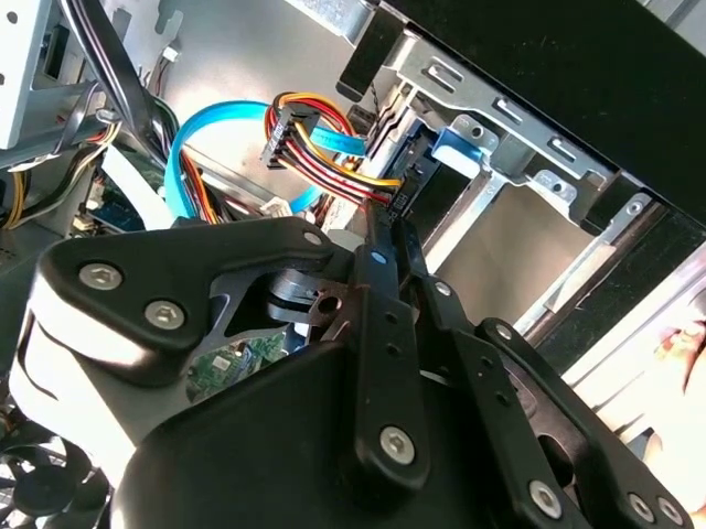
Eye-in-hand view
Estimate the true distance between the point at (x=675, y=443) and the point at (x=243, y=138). 44.8 cm.
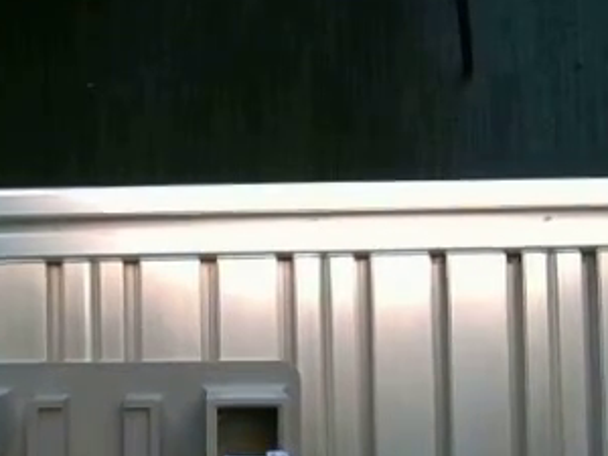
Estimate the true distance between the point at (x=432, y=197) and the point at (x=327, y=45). 85.2 cm.
